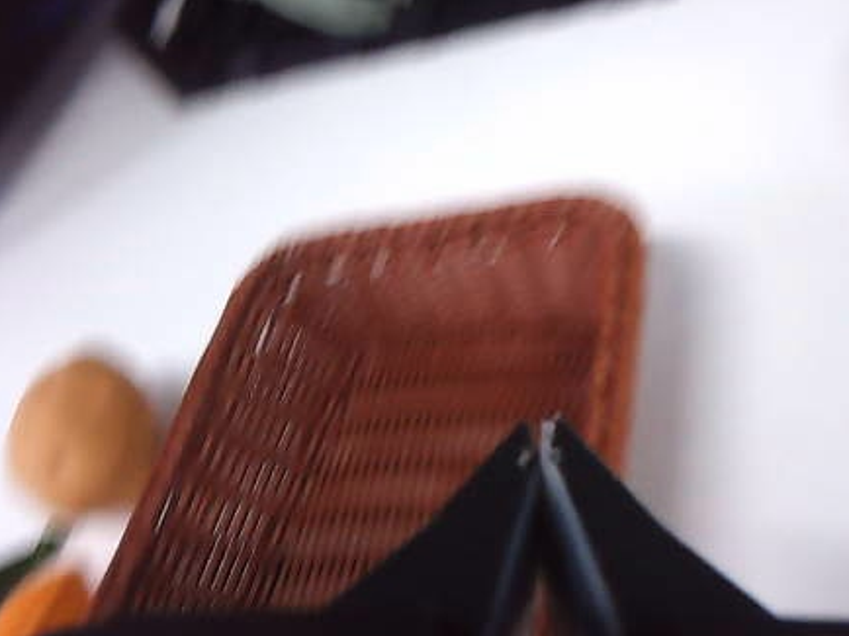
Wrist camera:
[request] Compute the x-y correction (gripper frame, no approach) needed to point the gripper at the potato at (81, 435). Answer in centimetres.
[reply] Left by 20.0 cm, down by 13.1 cm.
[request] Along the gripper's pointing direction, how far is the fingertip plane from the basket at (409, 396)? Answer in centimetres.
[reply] 24.1 cm.
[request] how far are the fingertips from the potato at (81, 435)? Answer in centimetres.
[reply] 33.0 cm.
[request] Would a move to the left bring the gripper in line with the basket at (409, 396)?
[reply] Yes.
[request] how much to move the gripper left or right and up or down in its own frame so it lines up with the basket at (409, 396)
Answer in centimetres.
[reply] Left by 5.9 cm, down by 12.0 cm.
